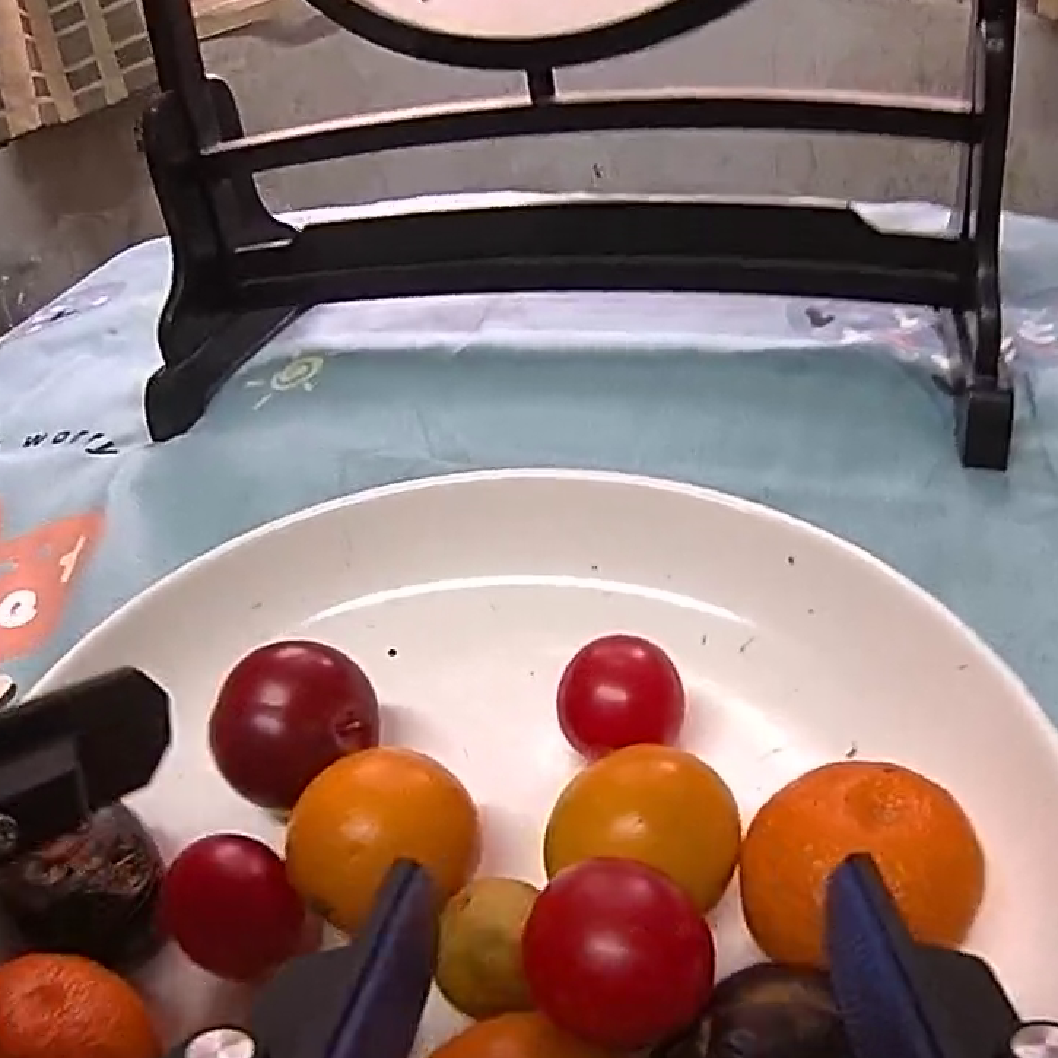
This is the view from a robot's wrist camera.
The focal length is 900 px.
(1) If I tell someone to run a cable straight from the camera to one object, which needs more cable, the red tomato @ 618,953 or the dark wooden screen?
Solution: the dark wooden screen
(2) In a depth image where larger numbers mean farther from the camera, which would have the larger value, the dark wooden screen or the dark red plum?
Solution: the dark wooden screen
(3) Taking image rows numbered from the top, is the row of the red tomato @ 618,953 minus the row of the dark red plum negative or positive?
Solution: positive
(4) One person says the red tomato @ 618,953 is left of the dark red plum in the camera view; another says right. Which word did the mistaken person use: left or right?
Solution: left
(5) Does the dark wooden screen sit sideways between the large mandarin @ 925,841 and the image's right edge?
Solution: no
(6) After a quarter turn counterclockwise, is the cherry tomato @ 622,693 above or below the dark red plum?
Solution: above
